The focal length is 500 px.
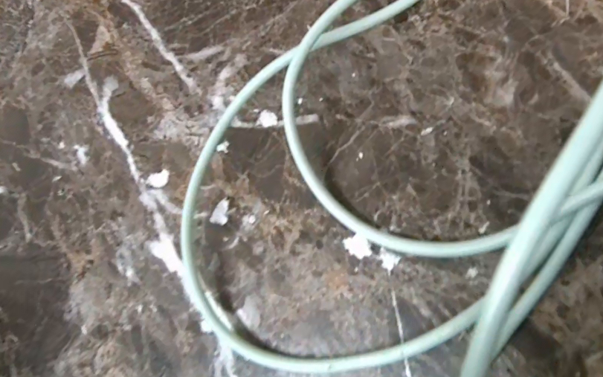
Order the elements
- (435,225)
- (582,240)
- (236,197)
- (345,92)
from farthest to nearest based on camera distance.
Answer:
(236,197), (345,92), (435,225), (582,240)

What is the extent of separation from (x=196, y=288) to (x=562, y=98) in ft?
0.489

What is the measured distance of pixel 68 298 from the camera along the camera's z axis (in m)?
0.251

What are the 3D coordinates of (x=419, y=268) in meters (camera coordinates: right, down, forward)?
(0.039, 0.024, 0.162)

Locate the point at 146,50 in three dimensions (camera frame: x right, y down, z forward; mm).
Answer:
(-72, -63, 253)

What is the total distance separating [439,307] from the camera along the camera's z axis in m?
0.157

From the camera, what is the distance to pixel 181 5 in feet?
0.807

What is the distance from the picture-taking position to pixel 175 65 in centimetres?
24.1

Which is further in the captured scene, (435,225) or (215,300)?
(215,300)

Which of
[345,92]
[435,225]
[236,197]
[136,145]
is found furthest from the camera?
[136,145]

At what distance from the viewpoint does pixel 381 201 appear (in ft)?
0.568

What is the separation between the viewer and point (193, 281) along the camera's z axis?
0.688ft

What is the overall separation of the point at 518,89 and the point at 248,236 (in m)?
0.112

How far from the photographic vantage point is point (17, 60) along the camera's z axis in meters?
0.311

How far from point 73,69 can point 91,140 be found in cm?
4.4

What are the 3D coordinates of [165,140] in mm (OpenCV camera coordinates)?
(-57, -21, 235)

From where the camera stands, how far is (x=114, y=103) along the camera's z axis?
0.258m

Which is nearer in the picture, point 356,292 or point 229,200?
point 356,292

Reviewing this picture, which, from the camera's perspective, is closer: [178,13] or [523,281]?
[523,281]

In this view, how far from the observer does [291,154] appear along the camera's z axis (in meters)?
0.197

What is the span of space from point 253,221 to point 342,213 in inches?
1.60

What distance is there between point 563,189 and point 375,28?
9.1cm

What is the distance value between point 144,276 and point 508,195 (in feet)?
0.500
